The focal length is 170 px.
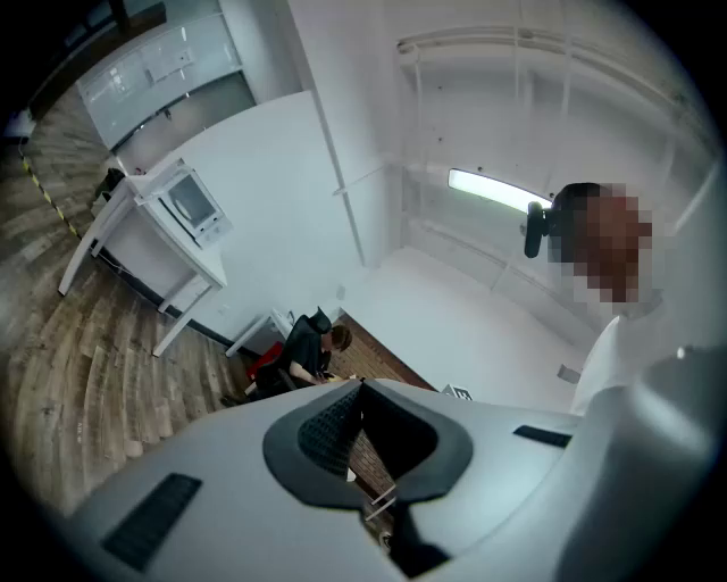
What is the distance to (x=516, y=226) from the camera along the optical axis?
1.702 m

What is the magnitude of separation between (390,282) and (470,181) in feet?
6.059

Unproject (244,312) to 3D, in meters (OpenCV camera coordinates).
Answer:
(-1.391, 0.207, 1.784)

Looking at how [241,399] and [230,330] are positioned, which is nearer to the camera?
[241,399]

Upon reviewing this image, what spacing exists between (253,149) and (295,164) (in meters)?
0.417

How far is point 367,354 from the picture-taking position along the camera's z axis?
2.352m

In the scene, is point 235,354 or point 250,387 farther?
point 235,354

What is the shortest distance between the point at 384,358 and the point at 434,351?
0.672 metres

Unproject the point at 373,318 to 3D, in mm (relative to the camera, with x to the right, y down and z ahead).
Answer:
(143, 363, 2527)

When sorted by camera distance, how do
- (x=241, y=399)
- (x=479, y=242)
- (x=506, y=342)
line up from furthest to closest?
1. (x=479, y=242)
2. (x=506, y=342)
3. (x=241, y=399)

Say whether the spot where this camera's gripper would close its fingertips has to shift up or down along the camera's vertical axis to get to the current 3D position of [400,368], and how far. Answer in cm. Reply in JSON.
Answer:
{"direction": "down", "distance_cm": 92.1}

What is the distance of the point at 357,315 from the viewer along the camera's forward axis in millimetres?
2601

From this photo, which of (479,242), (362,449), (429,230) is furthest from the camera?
(429,230)

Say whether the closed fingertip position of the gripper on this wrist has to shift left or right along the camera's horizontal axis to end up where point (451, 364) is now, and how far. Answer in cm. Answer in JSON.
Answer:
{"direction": "right", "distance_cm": 109.9}

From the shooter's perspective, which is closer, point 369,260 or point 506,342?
point 506,342

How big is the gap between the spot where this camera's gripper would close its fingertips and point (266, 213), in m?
1.822

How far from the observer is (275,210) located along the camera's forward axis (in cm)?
148.3

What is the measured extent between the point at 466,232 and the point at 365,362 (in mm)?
2456

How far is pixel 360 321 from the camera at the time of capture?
2542 millimetres

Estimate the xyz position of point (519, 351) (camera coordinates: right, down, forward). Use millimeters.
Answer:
(2117, 780, 1798)

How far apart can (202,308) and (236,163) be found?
141.9cm

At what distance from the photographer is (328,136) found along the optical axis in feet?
4.448

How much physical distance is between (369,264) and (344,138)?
73.57 inches

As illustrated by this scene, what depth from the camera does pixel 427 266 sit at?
2.902 meters

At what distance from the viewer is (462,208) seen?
2.143 m

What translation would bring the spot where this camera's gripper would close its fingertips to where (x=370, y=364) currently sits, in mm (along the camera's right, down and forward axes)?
(93, 906, 2150)

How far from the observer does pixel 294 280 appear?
6.846 ft
